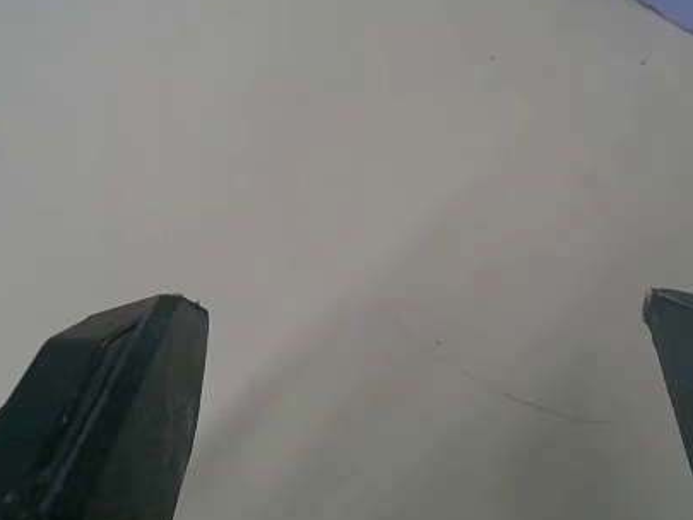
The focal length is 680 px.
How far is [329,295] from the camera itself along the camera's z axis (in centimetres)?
16.6

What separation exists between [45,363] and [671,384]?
0.263ft

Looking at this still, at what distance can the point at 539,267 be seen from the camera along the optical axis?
0.529ft

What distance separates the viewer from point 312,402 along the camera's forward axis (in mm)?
150

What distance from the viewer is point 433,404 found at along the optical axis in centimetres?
14.7

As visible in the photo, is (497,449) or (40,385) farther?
(497,449)

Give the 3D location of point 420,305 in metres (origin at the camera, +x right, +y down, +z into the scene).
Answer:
(0.018, 0.011, 0.161)

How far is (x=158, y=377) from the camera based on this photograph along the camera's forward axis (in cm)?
7.8

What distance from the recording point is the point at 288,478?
0.454 feet

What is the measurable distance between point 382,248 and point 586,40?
100 mm

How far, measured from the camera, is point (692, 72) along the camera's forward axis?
0.199 metres

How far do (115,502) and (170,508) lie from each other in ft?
0.062

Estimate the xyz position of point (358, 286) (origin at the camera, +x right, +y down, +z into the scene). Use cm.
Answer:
(0.3, 0.6, 16.6)

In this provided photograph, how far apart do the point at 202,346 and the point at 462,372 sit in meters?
0.068

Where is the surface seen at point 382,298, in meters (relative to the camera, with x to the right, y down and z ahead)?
(0.009, 0.009, 0.164)

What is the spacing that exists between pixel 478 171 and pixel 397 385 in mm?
64

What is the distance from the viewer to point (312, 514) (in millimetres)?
132

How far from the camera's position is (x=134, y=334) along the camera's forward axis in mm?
76

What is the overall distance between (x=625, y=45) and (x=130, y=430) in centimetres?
19.4
